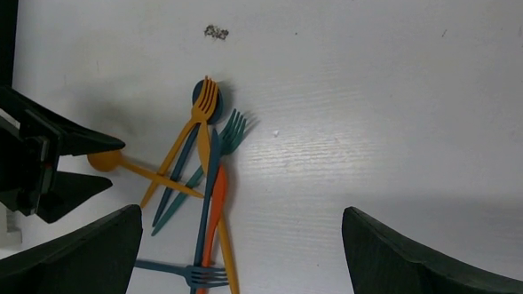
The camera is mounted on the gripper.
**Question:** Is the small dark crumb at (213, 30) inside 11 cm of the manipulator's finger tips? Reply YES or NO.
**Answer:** NO

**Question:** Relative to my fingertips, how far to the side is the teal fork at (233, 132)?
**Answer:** left: 1.5 cm

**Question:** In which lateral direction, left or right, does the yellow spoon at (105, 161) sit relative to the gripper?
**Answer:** left

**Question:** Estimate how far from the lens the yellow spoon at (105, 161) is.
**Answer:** 41.4 cm

